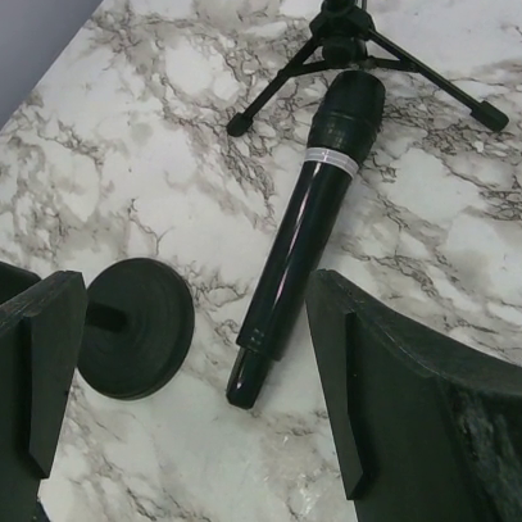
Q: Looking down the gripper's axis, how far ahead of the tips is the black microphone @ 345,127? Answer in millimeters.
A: That'd be 174 mm.
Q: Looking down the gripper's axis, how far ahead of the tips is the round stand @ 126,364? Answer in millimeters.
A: That'd be 76 mm.
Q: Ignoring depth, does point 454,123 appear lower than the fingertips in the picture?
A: No.
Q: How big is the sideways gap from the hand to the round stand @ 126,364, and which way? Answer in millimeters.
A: Looks like 60 mm to the left.
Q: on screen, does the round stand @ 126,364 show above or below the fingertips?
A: In the picture, the round stand @ 126,364 is below the fingertips.
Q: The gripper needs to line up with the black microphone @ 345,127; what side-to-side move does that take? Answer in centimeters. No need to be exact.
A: Something like 9 cm to the right.
